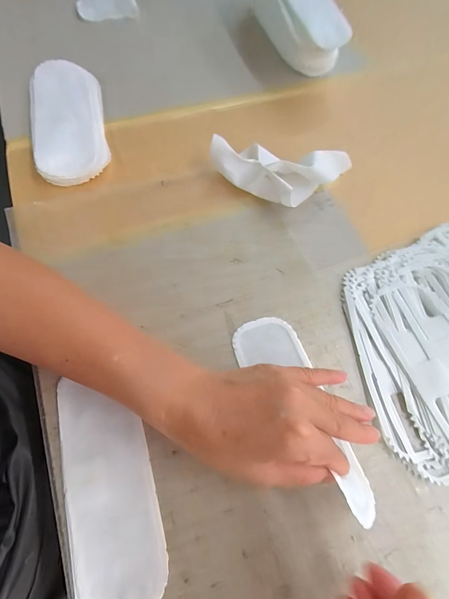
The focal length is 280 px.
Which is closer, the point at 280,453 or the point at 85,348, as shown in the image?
the point at 280,453

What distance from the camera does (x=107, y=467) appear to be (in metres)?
0.239

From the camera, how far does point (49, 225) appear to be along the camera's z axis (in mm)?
310

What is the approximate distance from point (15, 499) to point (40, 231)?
262mm

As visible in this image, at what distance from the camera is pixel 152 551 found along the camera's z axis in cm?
22.0

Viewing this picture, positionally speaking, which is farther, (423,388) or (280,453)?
(423,388)

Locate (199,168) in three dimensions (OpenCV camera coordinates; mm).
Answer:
(-32, -163, 354)

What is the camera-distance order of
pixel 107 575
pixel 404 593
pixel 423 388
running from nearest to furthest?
pixel 404 593 → pixel 107 575 → pixel 423 388

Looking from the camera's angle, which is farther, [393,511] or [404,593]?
[393,511]

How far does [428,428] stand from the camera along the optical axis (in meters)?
0.263

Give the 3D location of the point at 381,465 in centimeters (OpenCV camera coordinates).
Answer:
(14.1, 14.9, 25.5)

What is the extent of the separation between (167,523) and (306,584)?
118mm

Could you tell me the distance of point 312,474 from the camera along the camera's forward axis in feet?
0.668

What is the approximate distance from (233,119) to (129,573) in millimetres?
505

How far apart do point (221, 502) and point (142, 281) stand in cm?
21.7

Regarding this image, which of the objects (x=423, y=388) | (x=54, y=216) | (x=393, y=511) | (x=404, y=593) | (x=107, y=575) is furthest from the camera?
(x=54, y=216)

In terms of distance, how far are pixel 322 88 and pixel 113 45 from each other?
1.202ft

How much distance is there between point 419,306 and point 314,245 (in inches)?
4.91

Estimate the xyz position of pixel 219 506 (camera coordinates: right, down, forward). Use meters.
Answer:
(-0.004, 0.174, 0.239)

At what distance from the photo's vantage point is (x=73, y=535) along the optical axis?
223mm

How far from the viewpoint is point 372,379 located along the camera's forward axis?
0.912 ft

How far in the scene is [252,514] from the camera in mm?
236

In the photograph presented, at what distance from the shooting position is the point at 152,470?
0.243 metres
